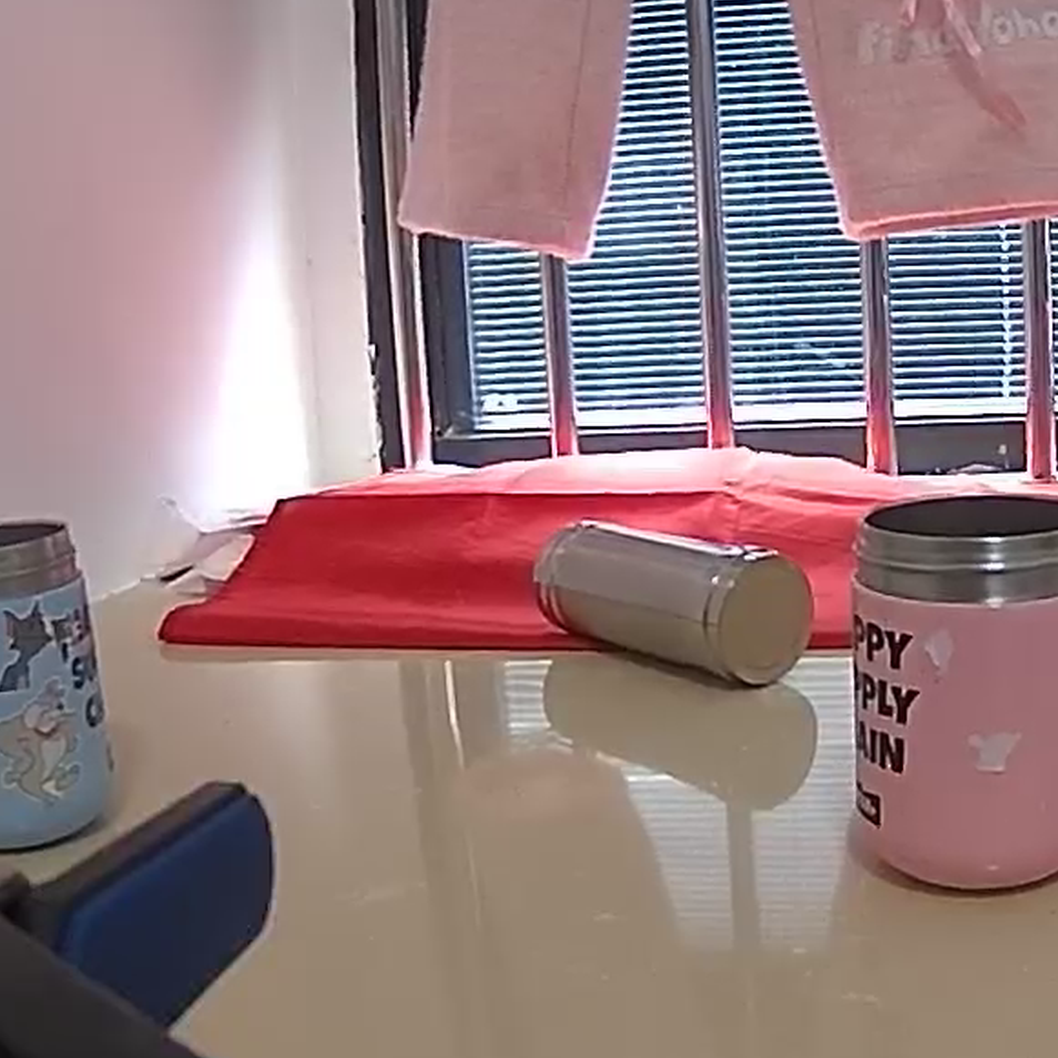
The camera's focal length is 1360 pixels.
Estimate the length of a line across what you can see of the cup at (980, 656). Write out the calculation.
Real span ≈ 12.7 cm
Opposite edges: (980, 494), (980, 887)
Apparent span = 887 - 494 = 393 px
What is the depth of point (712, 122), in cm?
108.6
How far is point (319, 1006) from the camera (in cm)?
36.1
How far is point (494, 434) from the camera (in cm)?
122.1
